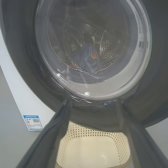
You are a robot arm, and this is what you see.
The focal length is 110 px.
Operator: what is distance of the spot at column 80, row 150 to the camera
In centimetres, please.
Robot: Approx. 53.8 cm
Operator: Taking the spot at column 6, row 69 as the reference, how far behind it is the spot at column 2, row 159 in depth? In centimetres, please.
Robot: Approx. 10.0 cm
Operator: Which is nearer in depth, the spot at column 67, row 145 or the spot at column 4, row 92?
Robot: The spot at column 67, row 145
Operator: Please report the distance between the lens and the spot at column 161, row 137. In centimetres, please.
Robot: Approx. 57.0 cm
